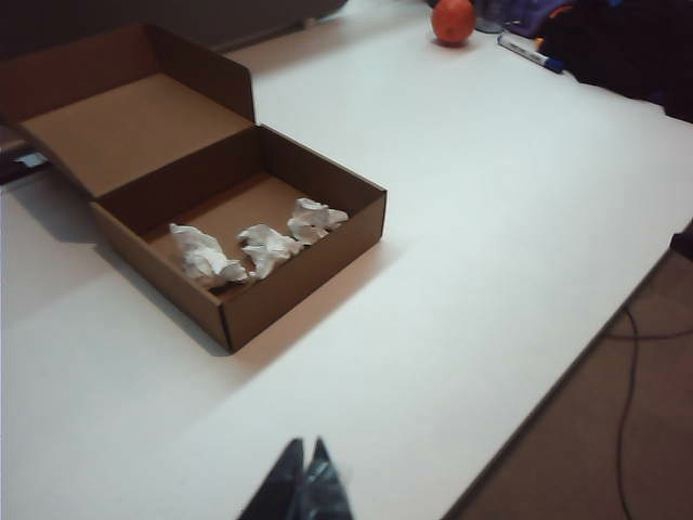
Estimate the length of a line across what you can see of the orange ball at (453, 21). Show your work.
True span ≈ 7.4 cm
Endpoints: (431, 21), (474, 21)
Span in the image = 474 - 431 = 43 px
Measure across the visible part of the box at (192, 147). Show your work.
True span ≈ 22.4 cm
Endpoints: (110, 242), (250, 82)
Span in the image = √((250 - 110)² + (242 - 82)²) = 213 px
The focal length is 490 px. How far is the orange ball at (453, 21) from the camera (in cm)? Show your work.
Depth = focal length × true span / span in the image = 490 × 7.4 / 43 = 84.3 cm
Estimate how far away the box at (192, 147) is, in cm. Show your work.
Depth = focal length × true span / span in the image = 490 × 22.4 / 213 = 51.5 cm
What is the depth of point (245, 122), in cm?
55.6
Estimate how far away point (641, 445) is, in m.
1.05
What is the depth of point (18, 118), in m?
0.54
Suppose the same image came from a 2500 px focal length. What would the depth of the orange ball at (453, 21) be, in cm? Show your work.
Depth = focal length × true span / span in the image = 2500 × 7.4 / 43 = 430.2 cm
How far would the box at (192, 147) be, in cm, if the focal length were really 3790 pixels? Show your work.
Depth = focal length × true span / span in the image = 3790 × 22.4 / 213 = 398.6 cm
